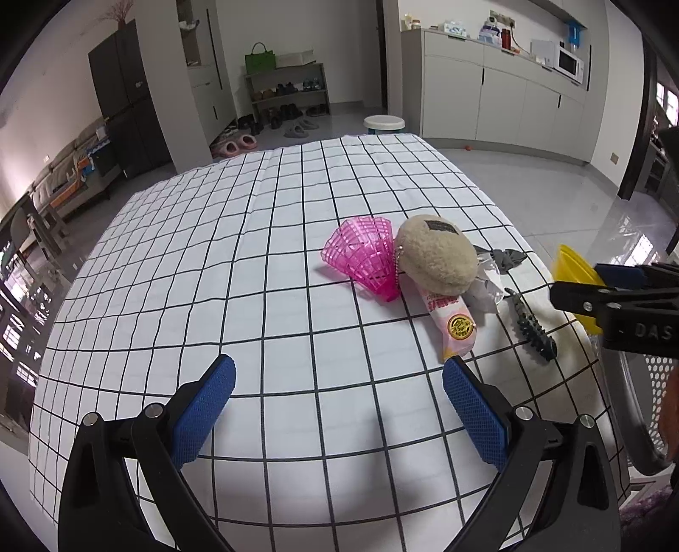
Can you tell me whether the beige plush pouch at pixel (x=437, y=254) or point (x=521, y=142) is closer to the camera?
beige plush pouch at pixel (x=437, y=254)
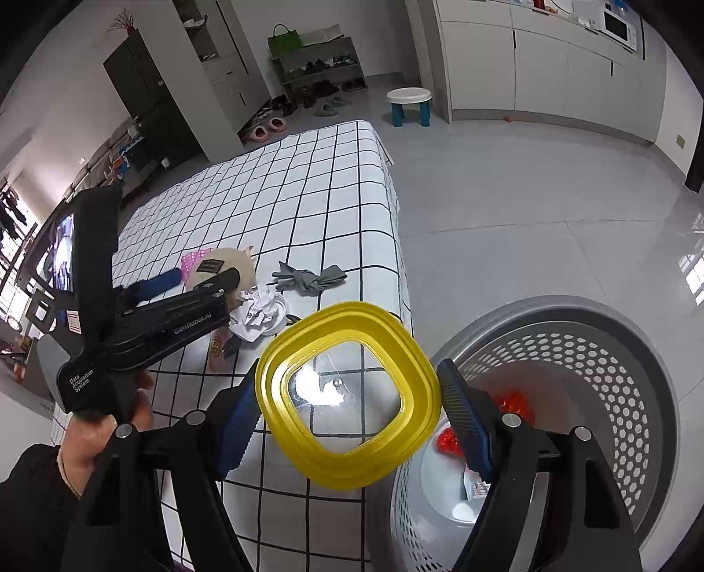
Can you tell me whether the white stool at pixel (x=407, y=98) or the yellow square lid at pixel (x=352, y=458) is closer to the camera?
yellow square lid
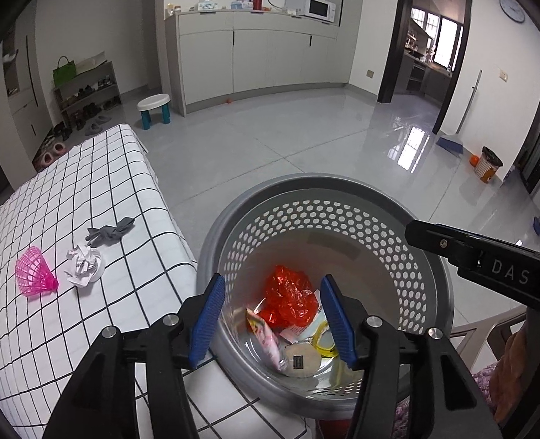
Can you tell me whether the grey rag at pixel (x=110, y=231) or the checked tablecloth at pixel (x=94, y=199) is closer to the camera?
grey rag
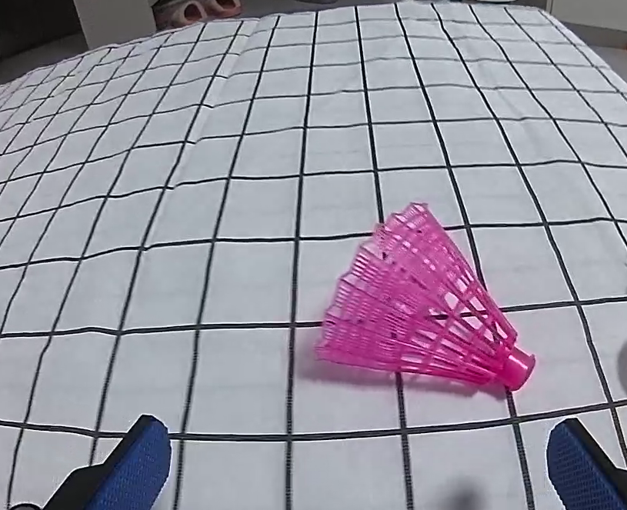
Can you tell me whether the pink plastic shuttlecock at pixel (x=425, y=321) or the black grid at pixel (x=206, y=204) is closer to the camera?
pink plastic shuttlecock
